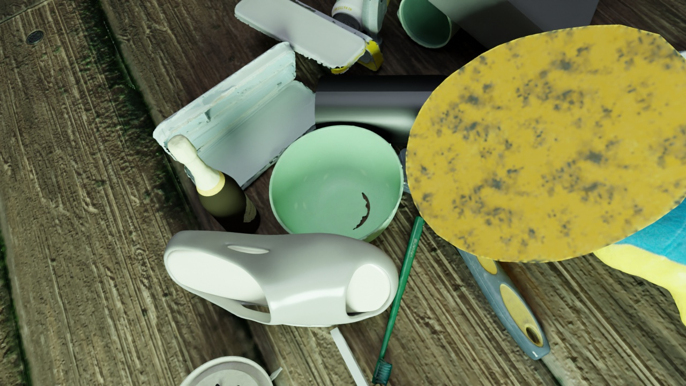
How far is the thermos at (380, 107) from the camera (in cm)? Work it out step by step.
Edges: (319, 79), (444, 79)
Real span across the line of sight ≈ 15.2 cm
Span in the image = 444 − 319 = 125 px
Focal length ≈ 490 px
Depth = focal length × real span ÷ span in the image = 490 × 15.2 ÷ 125 = 59.6 cm
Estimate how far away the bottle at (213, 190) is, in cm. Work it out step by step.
Edges: (168, 140), (256, 232)
Real span across the line of sight ≈ 13.8 cm
Span in the image = √((256 − 168)² + (232 − 140)²) = 127 px
Depth = focal length × real span ÷ span in the image = 490 × 13.8 ÷ 127 = 53.2 cm
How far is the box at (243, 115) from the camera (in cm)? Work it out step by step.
Edges: (159, 144), (295, 52)
Real span across the line of sight ≈ 21.2 cm
Span in the image = √((295 − 159)² + (144 − 52)²) = 164 px
Depth = focal length × real span ÷ span in the image = 490 × 21.2 ÷ 164 = 63.3 cm
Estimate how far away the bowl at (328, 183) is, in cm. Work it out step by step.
Edges: (269, 183), (404, 183)
Real span across the line of sight ≈ 15.5 cm
Span in the image = 404 − 269 = 135 px
Depth = focal length × real span ÷ span in the image = 490 × 15.5 ÷ 135 = 56.3 cm
